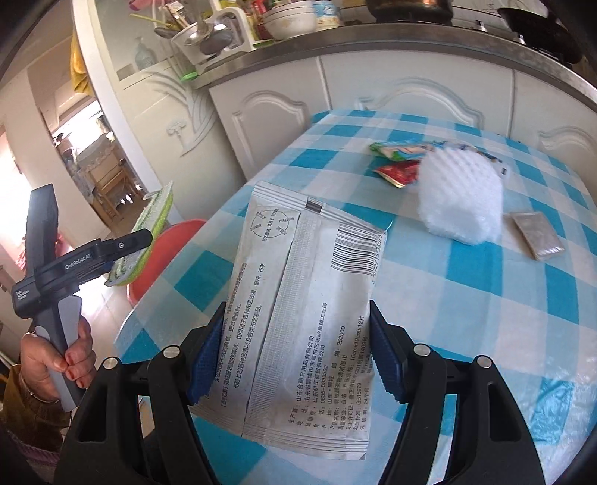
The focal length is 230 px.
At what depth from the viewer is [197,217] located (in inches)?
31.48

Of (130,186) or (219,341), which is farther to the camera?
(130,186)

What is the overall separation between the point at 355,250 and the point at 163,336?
0.611 ft

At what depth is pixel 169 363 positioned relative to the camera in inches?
2.46

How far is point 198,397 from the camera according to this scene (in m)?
0.061

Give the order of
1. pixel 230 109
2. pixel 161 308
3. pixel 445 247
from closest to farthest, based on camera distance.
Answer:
pixel 445 247 → pixel 161 308 → pixel 230 109

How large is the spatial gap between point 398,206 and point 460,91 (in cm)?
33.7

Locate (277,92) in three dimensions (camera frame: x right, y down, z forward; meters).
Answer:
(-0.060, -0.401, 0.500)

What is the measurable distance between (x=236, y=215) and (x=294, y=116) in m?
0.410

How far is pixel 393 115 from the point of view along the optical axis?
389 millimetres

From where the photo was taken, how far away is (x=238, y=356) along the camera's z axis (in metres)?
0.089

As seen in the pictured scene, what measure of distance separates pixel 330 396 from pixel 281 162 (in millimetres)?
316

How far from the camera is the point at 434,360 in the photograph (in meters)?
0.064

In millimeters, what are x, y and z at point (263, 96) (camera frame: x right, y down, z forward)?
(-100, -413, 526)

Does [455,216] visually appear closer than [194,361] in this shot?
No

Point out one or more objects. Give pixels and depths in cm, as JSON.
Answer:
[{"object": "red basin", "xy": [168, 243], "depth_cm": 45.5}]

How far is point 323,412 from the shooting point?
83mm

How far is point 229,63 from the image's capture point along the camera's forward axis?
0.451m
